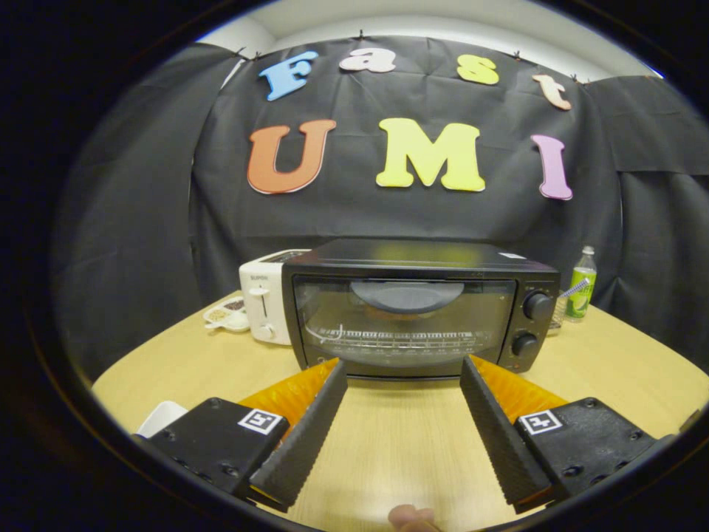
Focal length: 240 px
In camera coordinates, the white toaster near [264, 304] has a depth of 37.6 centimetres.
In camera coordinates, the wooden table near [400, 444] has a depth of 18.3 centimetres.
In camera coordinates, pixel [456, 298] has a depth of 23.8 centimetres.
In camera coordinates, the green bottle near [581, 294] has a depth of 37.1 centimetres.
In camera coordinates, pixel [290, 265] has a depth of 26.2 centimetres.
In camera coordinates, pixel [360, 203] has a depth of 77.3 centimetres.
